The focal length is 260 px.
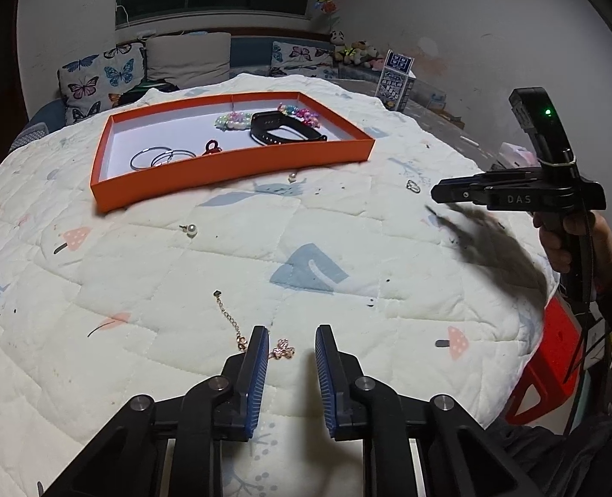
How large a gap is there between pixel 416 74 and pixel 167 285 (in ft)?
7.625

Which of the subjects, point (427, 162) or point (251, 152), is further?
point (427, 162)

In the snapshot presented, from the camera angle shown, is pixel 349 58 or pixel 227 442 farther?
pixel 349 58

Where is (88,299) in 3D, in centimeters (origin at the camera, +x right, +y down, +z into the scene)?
(-14.4, 3.2, 12.9)

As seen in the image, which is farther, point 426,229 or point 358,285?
point 426,229

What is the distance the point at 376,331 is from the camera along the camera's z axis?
15.3 centimetres

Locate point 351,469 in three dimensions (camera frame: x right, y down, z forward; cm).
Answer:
(2.5, 10.9, 9.5)

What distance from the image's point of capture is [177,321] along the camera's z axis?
0.136 m

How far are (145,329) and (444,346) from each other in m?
0.189

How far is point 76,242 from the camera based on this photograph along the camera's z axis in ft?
0.501

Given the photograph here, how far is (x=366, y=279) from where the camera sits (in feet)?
0.589

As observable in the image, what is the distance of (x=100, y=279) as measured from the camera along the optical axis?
0.140 metres

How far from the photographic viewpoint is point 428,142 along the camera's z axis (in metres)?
0.394

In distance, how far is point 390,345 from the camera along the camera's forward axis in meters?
0.147

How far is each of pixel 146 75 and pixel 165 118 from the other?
5.243 feet

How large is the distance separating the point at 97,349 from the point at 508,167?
767 millimetres

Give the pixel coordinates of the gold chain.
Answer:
[230, 320]

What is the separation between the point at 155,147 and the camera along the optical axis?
10.04 inches
